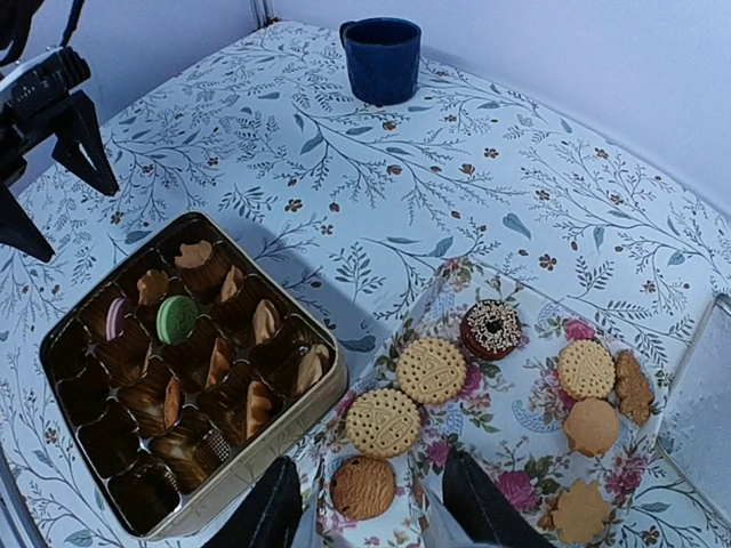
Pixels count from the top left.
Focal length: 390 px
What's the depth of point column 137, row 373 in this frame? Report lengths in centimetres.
around 23.6 cm
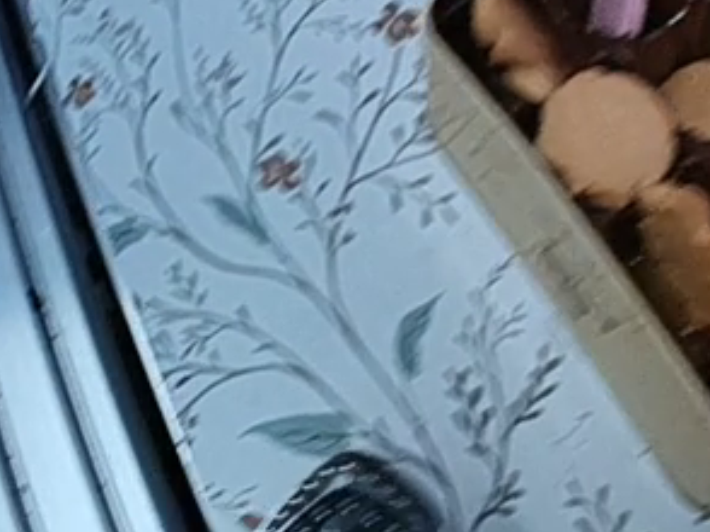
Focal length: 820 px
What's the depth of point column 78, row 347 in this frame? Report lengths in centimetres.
around 27.1 cm
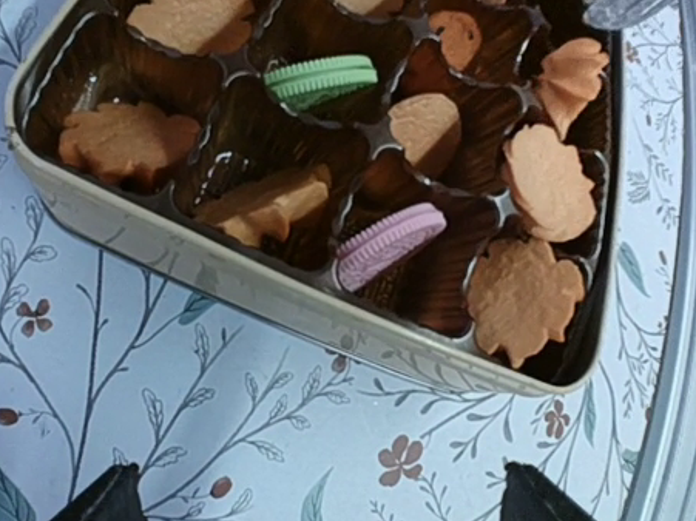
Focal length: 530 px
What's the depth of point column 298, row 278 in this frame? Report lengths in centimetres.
around 12.2 cm
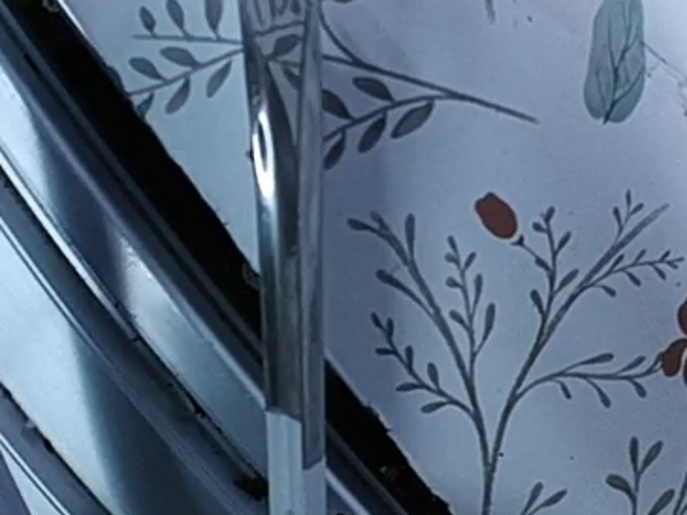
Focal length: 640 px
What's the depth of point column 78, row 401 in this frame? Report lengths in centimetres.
around 10.8 cm
